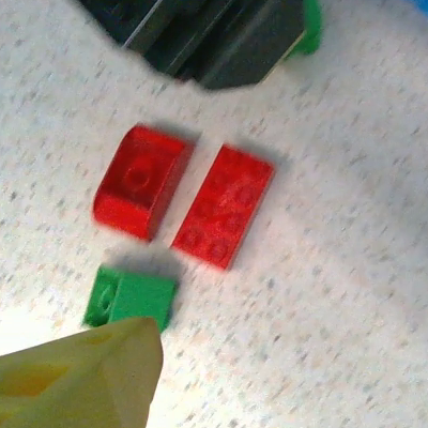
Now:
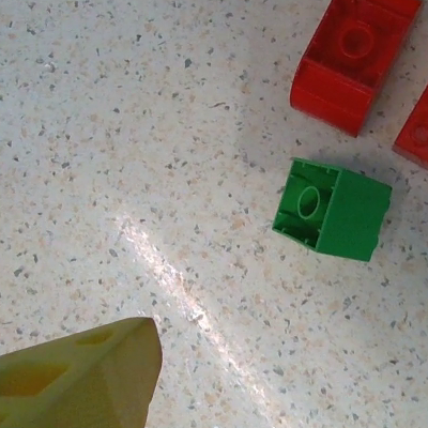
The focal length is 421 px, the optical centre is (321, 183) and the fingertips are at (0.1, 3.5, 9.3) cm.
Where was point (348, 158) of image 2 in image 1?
[147, 259]
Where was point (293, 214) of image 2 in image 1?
[97, 309]
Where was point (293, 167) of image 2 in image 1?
[98, 272]
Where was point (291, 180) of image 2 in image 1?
[96, 284]
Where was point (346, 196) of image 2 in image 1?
[138, 293]
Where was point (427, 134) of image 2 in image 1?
[193, 237]
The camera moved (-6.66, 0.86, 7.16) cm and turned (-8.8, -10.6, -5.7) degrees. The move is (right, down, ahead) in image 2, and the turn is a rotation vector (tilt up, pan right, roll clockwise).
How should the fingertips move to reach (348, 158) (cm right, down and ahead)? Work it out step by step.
In image 1: (147, 259)
Lens distortion: small
Without the rotation = (147, 259) rotated by (8.8, 10.6, 5.7) degrees = (231, 178)
Shift in x = 231 - 348 = -117 px
Pixels from centre = 231 - 321 = -90 px
Depth = (focal length · move right - pixels from centre · move ahead) / shift = (421 · (-6.66) - (-90) · 7.16) / (-117) = (-2803.86 - (-644.4)) / (-117) = -2159.46 / (-117) = 18.5 cm
Right of the camera = (x - centre x) · depth / focal length = (348 - 321) · 18.5 / 421 = 1.2 cm
Down from the camera = (y - centre y) · depth / focal length = (158 - 183) · 18.5 / 421 = -1.1 cm
Offset = (right, down, depth) - fingertips = (1.2, -1.1, 18.5) - (0.1, 3.5, 9.3) = (1.1, -4.6, 9.2) cm
Would the fingertips close on that exact spot? no
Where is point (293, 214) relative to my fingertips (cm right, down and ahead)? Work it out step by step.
In image 1: (97, 309)
Lens distortion: small
Without the rotation = (97, 309) rotated by (8.8, 10.6, 5.7) degrees = (187, 218)
Shift in x = 187 - 293 = -106 px
Pixels from centre = 187 - 321 = -134 px
Depth = (focal length · move right - pixels from centre · move ahead) / shift = (421 · (-6.66) - (-134) · 7.16) / (-106) = (-2803.86 - (-959.44)) / (-106) = -1844.42 / (-106) = 17.4 cm
Right of the camera = (x - centre x) · depth / focal length = (293 - 321) · 17.4 / 421 = -1.2 cm
Down from the camera = (y - centre y) · depth / focal length = (214 - 183) · 17.4 / 421 = 1.3 cm
Offset = (right, down, depth) - fingertips = (-1.2, 1.3, 17.4) - (0.1, 3.5, 9.3) = (-1.3, -2.2, 8.1) cm
Would the fingertips close on that exact spot? no
